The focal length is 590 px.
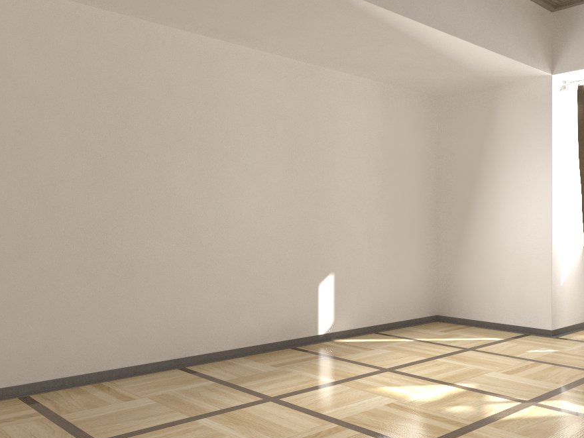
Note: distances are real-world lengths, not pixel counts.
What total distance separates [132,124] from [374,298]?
2.69 meters

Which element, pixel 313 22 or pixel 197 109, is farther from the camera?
pixel 197 109

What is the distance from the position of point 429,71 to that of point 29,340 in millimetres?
3701

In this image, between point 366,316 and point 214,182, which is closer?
point 214,182

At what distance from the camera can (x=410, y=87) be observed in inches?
221

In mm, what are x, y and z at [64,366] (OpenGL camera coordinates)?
(-1343, -870, -3509)

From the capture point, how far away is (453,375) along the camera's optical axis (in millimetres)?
3765

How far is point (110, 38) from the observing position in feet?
12.2

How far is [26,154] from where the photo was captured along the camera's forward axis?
3.38m

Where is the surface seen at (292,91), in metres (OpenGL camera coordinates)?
(0.00, 1.02, -4.71)

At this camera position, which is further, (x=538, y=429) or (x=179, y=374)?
(x=179, y=374)

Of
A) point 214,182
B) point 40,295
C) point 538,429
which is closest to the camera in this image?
point 538,429

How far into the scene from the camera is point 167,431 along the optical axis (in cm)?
275

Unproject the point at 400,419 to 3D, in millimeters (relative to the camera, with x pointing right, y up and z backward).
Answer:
(536, -996, -2894)

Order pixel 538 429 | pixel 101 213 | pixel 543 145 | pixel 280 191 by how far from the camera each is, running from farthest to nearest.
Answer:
pixel 543 145, pixel 280 191, pixel 101 213, pixel 538 429

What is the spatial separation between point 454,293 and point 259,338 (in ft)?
7.61

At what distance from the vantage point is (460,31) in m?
4.16

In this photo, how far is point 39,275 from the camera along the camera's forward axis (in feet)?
11.2

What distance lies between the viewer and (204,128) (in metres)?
4.17

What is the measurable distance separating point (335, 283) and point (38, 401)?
253cm

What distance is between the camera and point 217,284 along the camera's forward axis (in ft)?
13.8

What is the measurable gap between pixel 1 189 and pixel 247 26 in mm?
1853

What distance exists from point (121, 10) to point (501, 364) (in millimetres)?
3448
